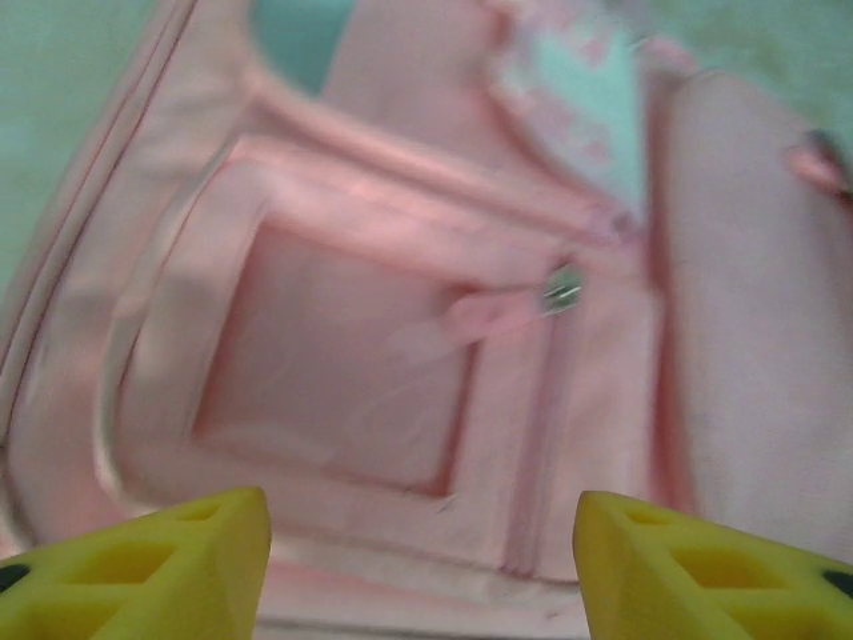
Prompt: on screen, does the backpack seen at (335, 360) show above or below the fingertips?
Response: above

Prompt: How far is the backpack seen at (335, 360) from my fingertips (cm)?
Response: 7.0 centimetres

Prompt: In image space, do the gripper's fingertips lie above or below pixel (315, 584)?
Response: above

